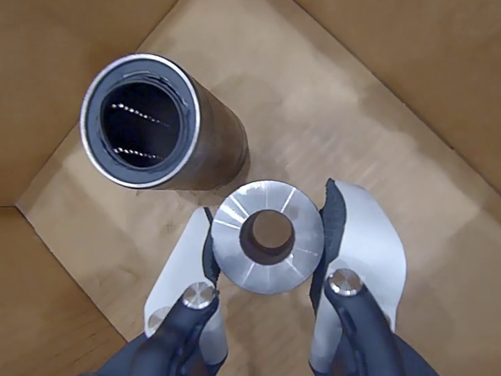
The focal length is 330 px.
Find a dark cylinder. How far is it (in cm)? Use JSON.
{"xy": [154, 128], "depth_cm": 14.2}
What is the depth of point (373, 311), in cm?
7.4
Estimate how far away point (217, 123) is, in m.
0.134
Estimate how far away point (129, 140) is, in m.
0.134
